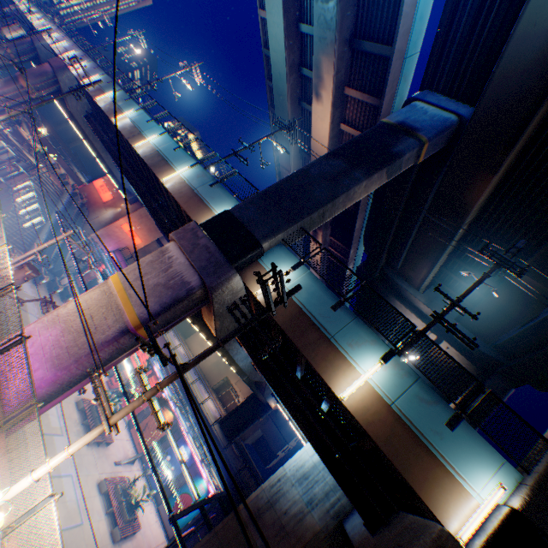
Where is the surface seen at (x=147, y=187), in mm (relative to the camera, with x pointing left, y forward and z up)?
(10126, 21969, 6900)

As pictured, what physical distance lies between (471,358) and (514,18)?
74.7 feet

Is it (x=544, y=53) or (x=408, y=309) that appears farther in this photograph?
(x=408, y=309)

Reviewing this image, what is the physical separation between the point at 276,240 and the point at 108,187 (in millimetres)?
43826

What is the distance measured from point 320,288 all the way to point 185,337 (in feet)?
170

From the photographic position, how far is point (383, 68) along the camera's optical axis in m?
17.7

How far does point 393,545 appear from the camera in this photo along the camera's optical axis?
313 inches

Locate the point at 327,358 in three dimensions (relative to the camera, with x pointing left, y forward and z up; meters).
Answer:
(-1.90, 9.74, -3.00)

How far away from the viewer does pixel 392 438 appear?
8242 millimetres

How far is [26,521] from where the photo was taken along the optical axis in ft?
20.2

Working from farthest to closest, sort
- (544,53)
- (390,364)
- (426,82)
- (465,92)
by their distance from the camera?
(426,82)
(465,92)
(544,53)
(390,364)

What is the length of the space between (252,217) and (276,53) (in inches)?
702

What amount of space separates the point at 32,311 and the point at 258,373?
2233 cm

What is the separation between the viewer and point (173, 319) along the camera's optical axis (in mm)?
11414

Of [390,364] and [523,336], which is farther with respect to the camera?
[523,336]

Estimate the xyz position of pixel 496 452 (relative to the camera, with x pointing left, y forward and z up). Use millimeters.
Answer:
(-6301, 7770, -5062)

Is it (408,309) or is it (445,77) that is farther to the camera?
(408,309)

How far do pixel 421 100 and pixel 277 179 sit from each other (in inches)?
901

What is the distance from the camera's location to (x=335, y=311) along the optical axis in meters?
10.6

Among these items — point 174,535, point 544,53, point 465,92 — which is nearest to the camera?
point 544,53

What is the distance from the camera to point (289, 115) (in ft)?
84.0

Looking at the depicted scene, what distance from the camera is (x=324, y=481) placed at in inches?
584

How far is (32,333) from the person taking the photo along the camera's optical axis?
10.8 meters
